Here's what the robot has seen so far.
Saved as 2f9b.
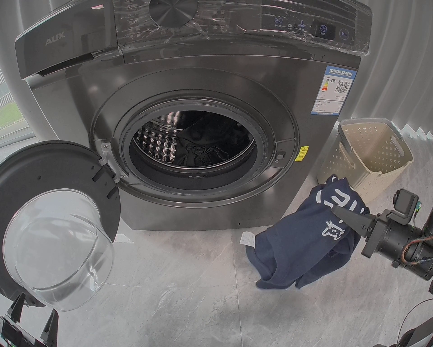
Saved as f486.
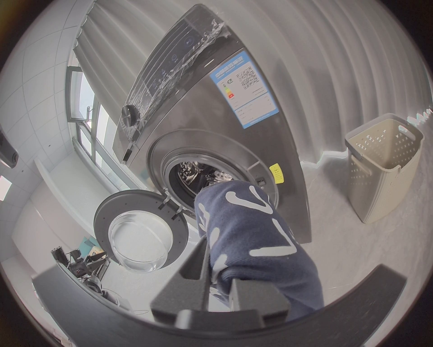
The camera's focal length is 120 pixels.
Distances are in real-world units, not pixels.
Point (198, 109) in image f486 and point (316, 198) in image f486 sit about 752 mm from each other.
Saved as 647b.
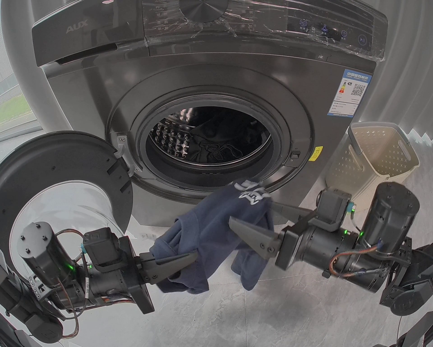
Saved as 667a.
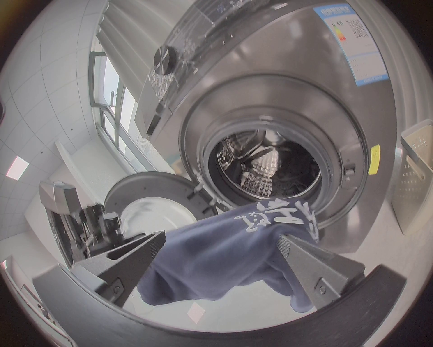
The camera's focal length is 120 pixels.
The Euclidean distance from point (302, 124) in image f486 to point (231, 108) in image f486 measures 683 mm.
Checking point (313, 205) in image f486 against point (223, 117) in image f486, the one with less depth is point (223, 117) in image f486.
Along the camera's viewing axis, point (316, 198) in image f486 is 547 mm out.
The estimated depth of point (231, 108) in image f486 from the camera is 183 mm.
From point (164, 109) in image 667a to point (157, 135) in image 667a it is 109 mm.
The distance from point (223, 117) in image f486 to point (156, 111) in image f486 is 151 mm.
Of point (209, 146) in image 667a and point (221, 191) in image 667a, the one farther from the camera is point (221, 191) in image 667a.
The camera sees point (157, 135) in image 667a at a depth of 329 mm.
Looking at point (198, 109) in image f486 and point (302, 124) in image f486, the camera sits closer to point (198, 109) in image f486.
